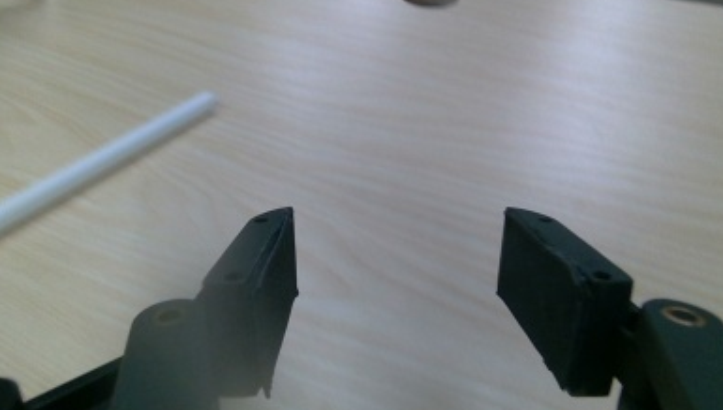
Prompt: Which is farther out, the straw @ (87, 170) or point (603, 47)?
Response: point (603, 47)

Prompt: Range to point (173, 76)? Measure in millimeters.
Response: 260 mm

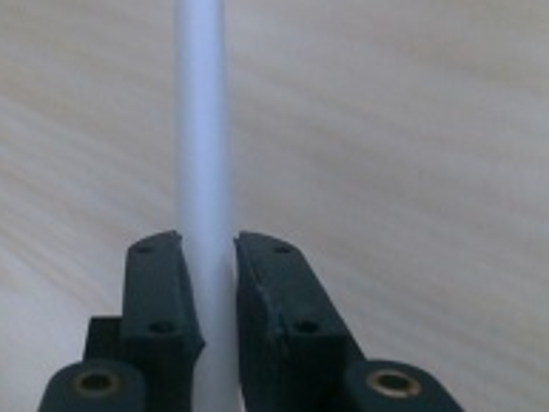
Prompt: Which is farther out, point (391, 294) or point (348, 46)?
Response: point (348, 46)

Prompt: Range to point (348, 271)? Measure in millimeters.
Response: 175 mm

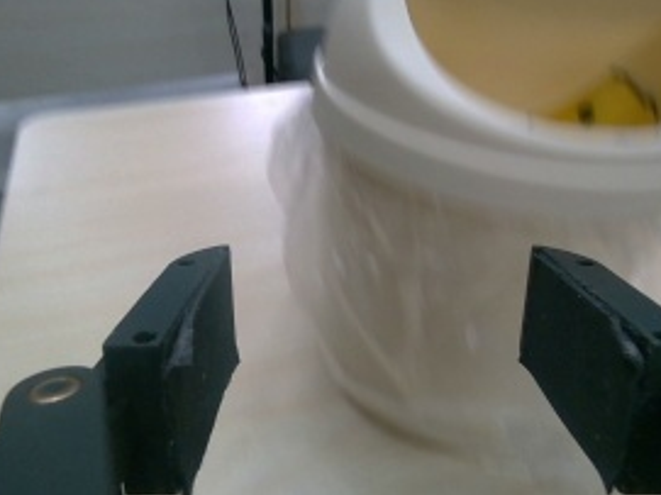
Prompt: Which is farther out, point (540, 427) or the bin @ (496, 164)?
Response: point (540, 427)

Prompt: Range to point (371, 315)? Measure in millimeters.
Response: 179 mm

